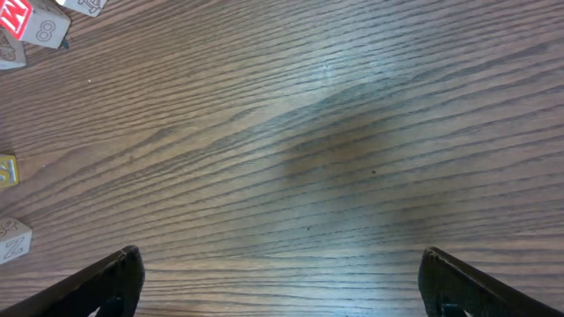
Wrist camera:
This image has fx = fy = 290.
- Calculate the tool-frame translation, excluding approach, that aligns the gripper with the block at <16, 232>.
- left: 26.4 centimeters; down: 11.5 centimeters
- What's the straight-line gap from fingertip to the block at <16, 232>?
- approx. 32.5 centimeters
